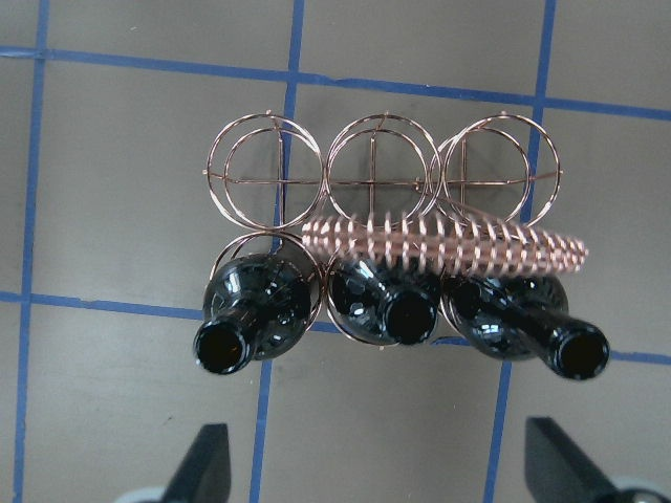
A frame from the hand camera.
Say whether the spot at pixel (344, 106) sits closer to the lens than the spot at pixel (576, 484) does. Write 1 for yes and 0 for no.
0
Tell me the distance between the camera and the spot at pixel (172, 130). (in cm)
Around 46.8 centimeters.
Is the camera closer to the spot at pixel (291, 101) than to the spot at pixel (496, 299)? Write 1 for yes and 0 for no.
0
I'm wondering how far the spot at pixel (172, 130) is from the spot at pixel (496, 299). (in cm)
Around 34.0 centimeters.
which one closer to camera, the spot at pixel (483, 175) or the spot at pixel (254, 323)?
The spot at pixel (254, 323).
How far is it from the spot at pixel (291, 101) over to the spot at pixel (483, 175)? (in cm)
Around 19.8 centimeters.
